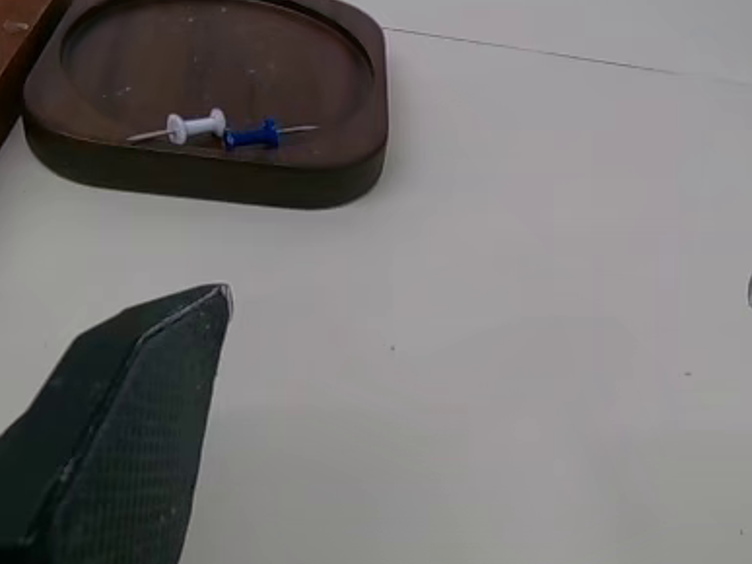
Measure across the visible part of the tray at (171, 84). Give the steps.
Physical size ~ 9.1 cm
Edge pixels: (32, 69), (390, 109)
Size in pixels = sqrt((390 - 32)**2 + (109 - 69)**2) = 360 px
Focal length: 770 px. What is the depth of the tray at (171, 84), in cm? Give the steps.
Depth = focal length * physical size / size in pixels = 770 * 9.1 / 360 = 19.5 cm
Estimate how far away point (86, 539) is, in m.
0.061
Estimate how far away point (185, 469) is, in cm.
8.5
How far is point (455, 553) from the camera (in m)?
0.129
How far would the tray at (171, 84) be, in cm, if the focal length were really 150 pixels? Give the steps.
Depth = focal length * physical size / size in pixels = 150 * 9.1 / 360 = 3.8 cm
